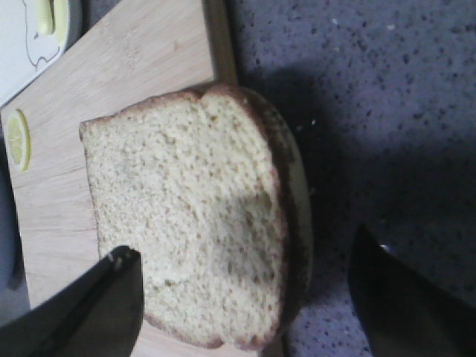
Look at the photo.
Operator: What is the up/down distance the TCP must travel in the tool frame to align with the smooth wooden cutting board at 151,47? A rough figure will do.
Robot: Around 6 centimeters up, I think.
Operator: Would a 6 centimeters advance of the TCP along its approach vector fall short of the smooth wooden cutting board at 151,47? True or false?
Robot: True.
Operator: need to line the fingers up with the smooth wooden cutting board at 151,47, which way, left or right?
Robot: The smooth wooden cutting board at 151,47? left.
